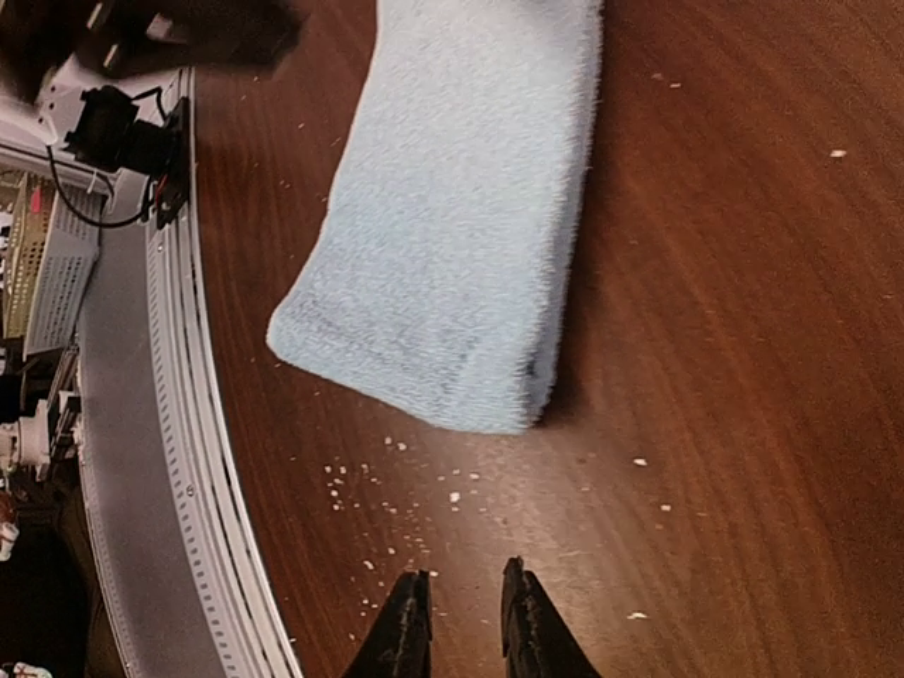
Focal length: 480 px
Operator: To line the hand up with the light blue towel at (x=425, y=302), how far left or right, and how far up or down? Report lengths in centimetres. Format: JSON Positive means right and up.
Robot: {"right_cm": -1.9, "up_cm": 0.7}
